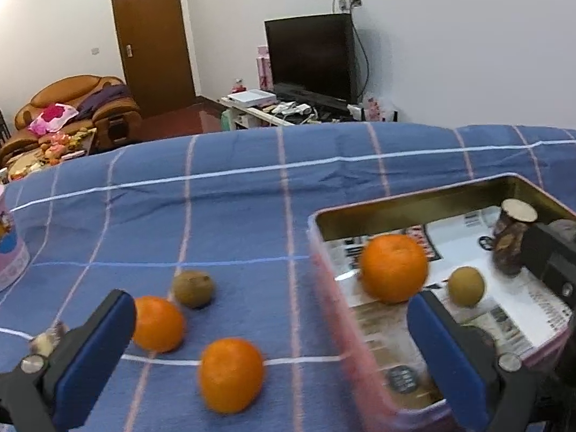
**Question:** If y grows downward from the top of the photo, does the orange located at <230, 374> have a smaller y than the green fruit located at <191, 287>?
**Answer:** No

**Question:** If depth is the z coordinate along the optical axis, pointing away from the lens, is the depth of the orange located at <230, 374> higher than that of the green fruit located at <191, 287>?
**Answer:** No

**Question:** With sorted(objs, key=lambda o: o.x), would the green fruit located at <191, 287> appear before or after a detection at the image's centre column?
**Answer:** Before

